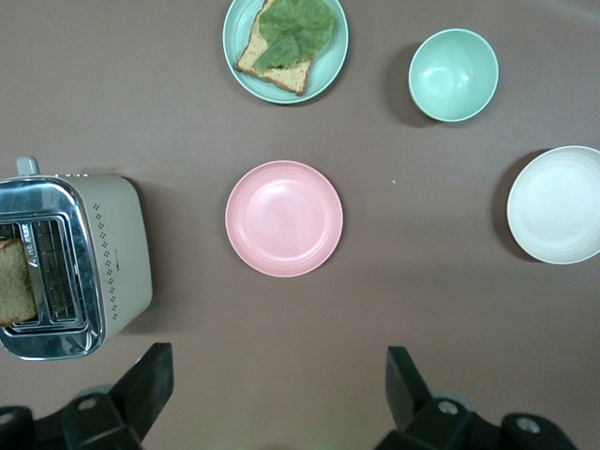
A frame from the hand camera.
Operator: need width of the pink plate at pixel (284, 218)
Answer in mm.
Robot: approximately 202 mm
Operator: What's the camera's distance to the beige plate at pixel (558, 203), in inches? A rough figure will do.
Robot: approximately 24 in
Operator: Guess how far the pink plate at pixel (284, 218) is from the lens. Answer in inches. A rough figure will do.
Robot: approximately 25 in
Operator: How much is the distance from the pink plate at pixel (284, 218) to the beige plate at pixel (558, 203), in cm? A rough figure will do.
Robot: approximately 46 cm
